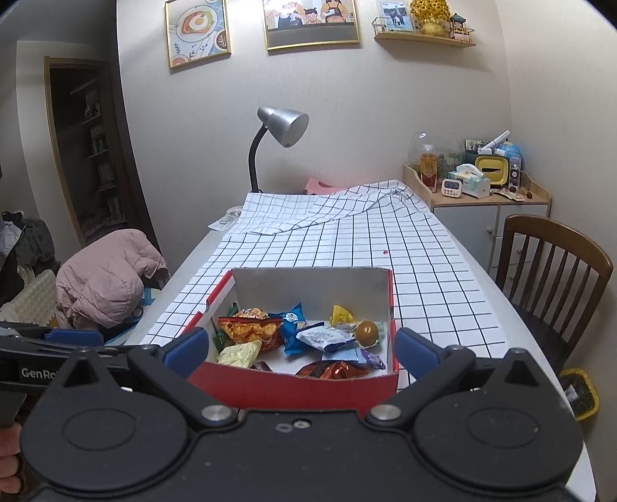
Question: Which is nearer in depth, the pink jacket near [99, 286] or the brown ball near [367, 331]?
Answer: Closer: the brown ball

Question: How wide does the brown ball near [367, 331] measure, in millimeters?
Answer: Maybe 38 millimeters.

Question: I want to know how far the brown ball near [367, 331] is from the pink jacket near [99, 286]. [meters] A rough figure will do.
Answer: 1.02 meters

